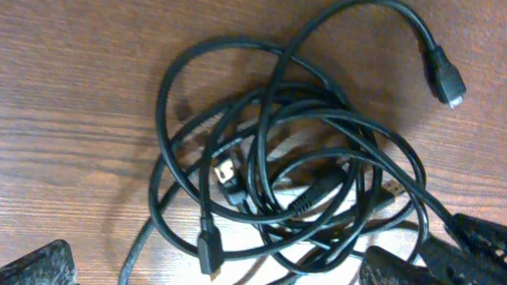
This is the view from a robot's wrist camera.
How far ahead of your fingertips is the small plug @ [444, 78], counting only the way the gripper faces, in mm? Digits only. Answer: 124
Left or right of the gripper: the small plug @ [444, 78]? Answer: right
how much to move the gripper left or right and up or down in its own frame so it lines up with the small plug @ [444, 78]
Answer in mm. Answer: right: 143, up: 30
